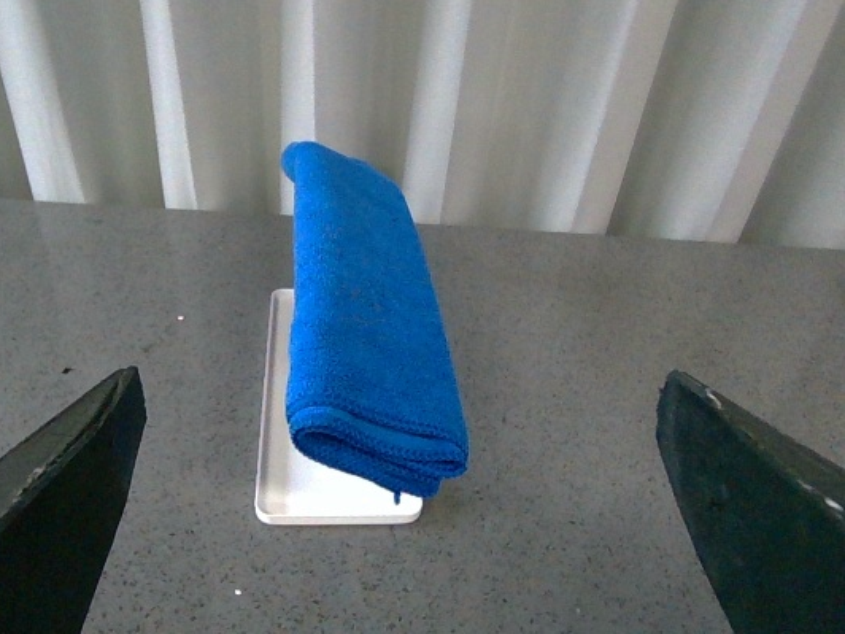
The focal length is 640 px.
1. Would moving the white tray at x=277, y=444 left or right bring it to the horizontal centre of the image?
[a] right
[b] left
[a]
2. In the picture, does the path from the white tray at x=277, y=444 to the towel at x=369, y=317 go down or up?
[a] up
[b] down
[a]
